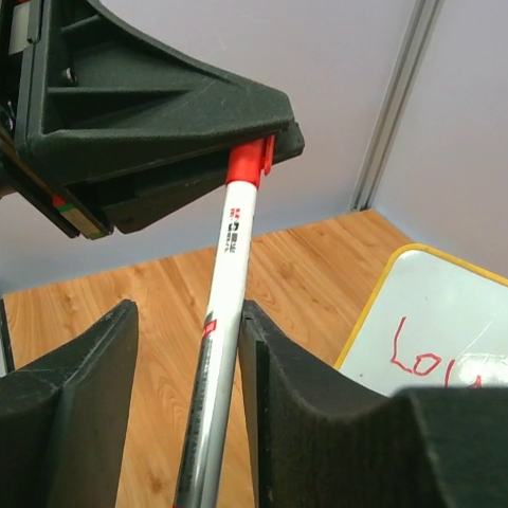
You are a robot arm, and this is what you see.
<question>Is the board at 458,328's pixel x-coordinate greater than half the image width?</question>
<answer>yes</answer>
<question>A hand reaching in from which edge of the photo is less likely to knock the board at 458,328, left or right?</question>
<answer>left</answer>
